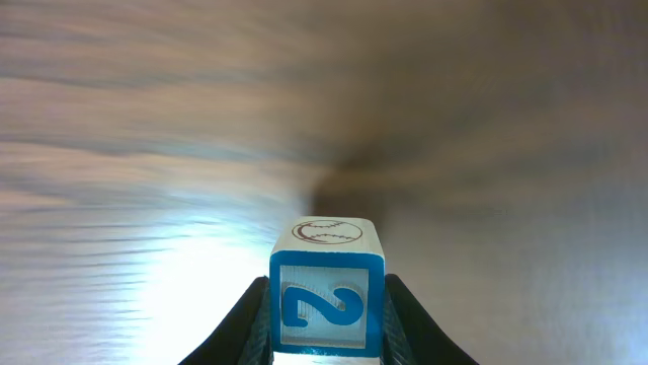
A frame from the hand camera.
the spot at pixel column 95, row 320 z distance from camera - 141mm
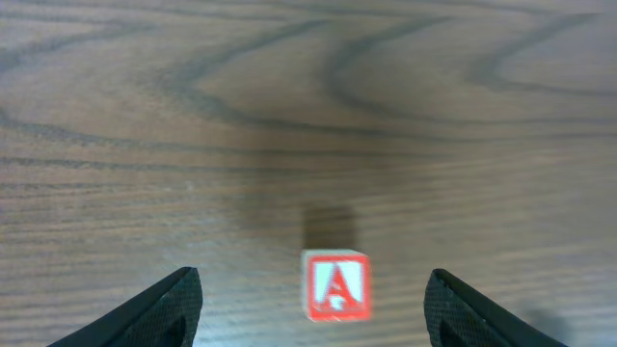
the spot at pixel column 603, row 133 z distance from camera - 211mm
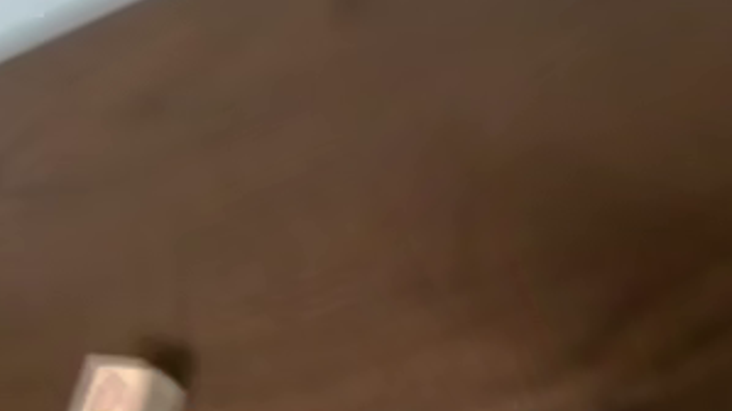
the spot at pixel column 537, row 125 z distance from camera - 349mm
